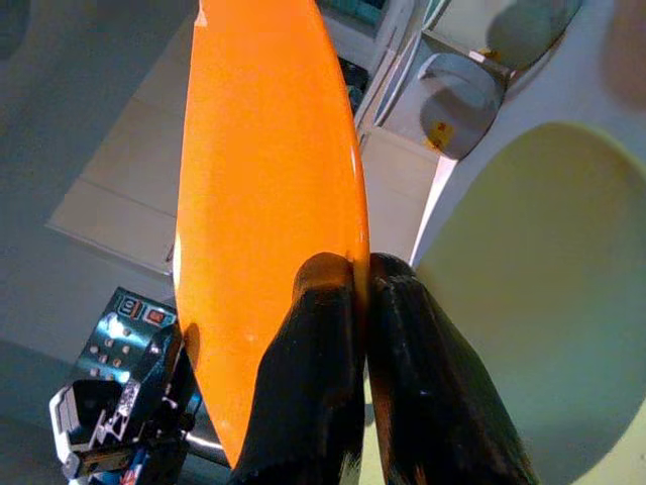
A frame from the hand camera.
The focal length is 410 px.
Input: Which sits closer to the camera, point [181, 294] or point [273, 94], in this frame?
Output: point [273, 94]
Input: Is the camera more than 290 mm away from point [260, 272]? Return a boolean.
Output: false
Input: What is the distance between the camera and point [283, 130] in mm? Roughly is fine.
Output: ~131 mm
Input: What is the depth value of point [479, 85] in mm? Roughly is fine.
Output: ~358 mm
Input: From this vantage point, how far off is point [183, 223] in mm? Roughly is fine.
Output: ~226 mm
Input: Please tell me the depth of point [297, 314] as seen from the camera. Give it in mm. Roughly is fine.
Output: ~70 mm
